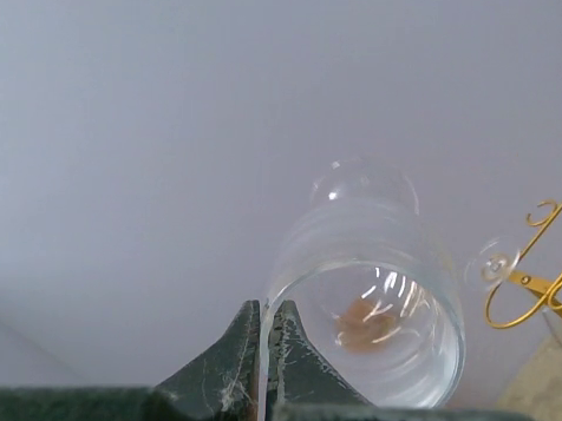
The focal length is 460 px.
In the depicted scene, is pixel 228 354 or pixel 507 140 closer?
pixel 228 354

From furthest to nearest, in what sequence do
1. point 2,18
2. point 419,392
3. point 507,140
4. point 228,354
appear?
point 507,140, point 2,18, point 419,392, point 228,354

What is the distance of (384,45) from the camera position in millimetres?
767

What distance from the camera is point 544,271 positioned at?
805 millimetres

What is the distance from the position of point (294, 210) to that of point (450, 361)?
0.632 metres

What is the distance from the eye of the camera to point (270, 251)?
2.534ft

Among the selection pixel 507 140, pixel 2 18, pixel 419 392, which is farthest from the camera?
pixel 507 140

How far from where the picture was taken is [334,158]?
2.536 ft

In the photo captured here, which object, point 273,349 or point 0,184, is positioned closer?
point 273,349

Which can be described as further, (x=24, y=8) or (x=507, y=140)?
(x=507, y=140)

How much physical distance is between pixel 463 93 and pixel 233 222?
17.63 inches

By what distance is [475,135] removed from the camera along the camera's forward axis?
78.7 cm

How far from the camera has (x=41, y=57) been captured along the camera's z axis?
2.370ft

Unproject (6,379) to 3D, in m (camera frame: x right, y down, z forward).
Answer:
(-0.378, 0.232, 0.627)

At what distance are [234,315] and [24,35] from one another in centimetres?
54.1

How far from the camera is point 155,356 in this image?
0.762 metres

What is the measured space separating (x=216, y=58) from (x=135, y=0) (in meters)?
0.148

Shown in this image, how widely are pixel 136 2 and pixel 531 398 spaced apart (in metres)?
0.903

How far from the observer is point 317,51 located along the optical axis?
760mm

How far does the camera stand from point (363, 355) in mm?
169

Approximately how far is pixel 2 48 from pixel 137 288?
41.6 cm

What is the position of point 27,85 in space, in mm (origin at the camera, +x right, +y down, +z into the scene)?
(-388, -191, 723)

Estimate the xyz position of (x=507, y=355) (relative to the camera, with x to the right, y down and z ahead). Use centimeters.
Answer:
(41.1, 26.3, 80.2)
